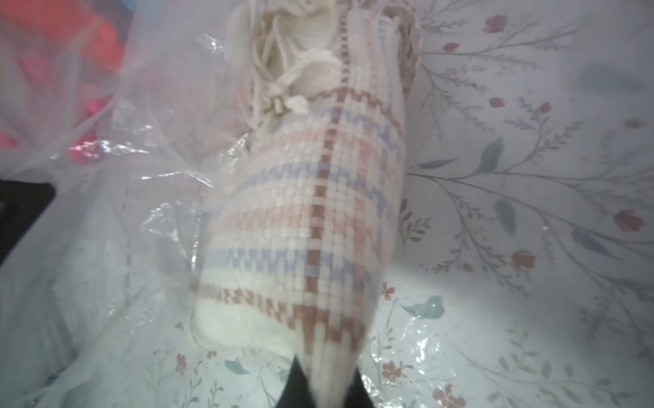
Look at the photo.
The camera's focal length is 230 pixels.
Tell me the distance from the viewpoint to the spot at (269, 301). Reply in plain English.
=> From the viewpoint of this photo, the spot at (269, 301) is 8.4 centimeters away.
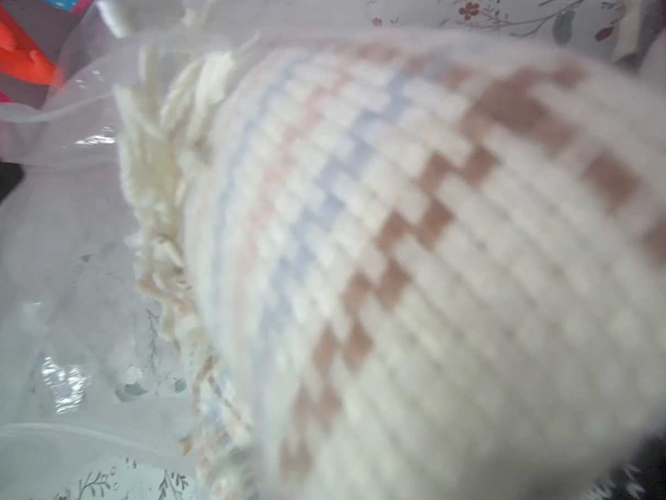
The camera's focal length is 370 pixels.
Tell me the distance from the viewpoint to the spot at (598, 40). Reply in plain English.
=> From the viewpoint of this photo, the spot at (598, 40) is 20.1 centimeters away.
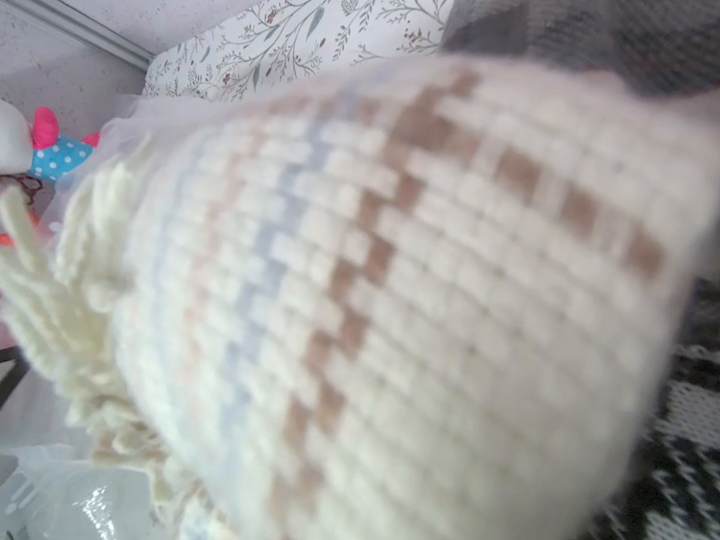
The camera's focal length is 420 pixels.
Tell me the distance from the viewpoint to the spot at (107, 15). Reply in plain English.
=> From the viewpoint of this photo, the spot at (107, 15) is 70.9 centimeters away.
